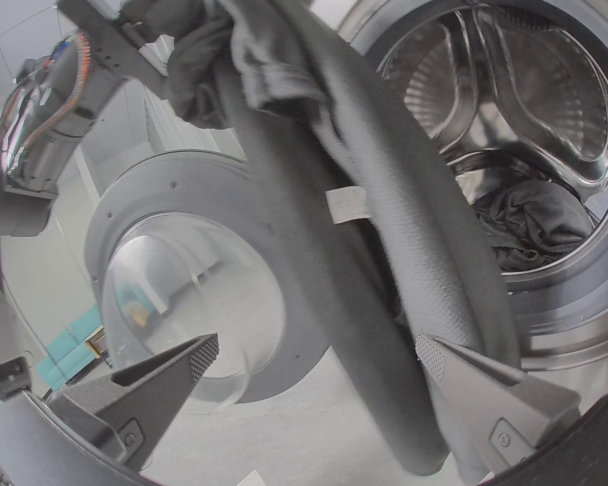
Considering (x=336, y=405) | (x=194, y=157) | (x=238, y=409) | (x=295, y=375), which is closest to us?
(x=194, y=157)

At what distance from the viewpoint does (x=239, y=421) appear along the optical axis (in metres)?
0.596

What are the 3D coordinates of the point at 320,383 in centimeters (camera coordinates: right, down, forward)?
(4.8, 44.3, 60.0)

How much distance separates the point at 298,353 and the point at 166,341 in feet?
0.739

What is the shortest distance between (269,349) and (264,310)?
7.3 cm

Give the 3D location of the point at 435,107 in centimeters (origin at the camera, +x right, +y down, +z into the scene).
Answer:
(24.3, -25.0, 30.8)

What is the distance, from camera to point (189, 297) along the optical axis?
29.2 cm

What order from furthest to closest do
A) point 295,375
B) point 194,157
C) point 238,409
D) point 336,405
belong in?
point 238,409, point 336,405, point 295,375, point 194,157

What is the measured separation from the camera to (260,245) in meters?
0.272

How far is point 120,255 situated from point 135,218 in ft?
0.200

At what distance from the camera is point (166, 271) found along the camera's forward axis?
0.279 metres

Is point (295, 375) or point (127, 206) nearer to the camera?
point (127, 206)

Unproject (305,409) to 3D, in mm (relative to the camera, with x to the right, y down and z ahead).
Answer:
(0, 490, 538)

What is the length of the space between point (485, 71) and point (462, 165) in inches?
7.13

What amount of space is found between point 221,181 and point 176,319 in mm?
227

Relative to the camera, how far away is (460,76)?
24.5cm

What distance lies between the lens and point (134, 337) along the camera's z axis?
12.18 inches

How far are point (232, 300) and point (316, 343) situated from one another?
0.140 metres

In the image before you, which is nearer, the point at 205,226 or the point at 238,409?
the point at 205,226

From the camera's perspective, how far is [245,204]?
25.9 centimetres

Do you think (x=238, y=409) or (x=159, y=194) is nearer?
(x=159, y=194)

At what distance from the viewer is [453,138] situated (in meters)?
0.317

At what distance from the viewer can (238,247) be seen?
0.273 m
